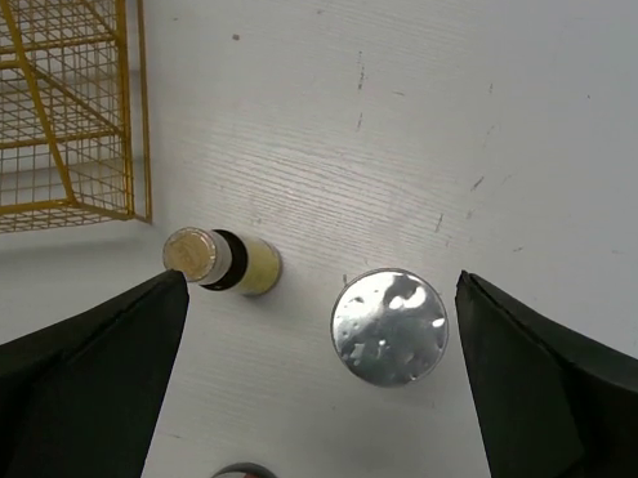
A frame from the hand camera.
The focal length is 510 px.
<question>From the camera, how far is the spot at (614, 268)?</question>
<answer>38.1 centimeters</answer>
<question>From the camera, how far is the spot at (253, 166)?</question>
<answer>41.4 centimeters</answer>
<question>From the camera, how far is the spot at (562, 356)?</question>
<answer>8.5 centimeters</answer>
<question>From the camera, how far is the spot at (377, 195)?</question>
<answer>40.2 centimeters</answer>
